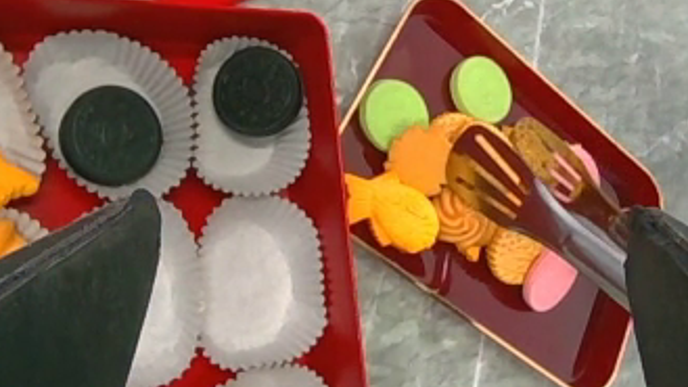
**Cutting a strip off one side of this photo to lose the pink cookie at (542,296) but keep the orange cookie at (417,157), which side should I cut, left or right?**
Right.

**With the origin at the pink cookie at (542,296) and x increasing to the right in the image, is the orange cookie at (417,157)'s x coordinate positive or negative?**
Negative.

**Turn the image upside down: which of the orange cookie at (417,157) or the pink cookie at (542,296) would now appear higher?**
The pink cookie.

